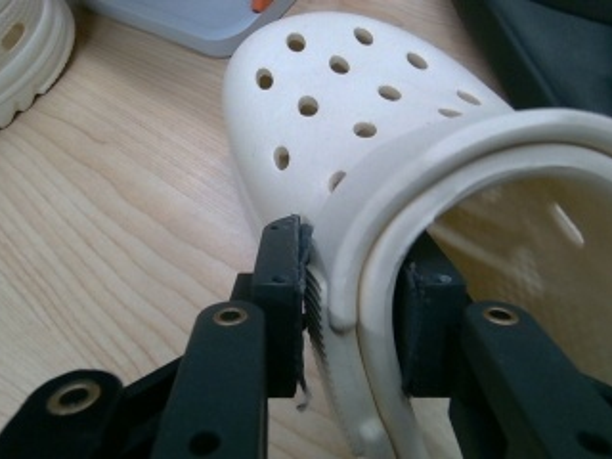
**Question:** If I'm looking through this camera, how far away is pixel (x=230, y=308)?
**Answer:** 7.2 centimeters

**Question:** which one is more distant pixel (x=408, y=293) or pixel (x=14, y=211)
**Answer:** pixel (x=14, y=211)

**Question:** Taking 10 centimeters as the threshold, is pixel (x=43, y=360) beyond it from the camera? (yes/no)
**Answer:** yes

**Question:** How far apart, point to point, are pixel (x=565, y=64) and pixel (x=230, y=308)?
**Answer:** 18.2 centimeters

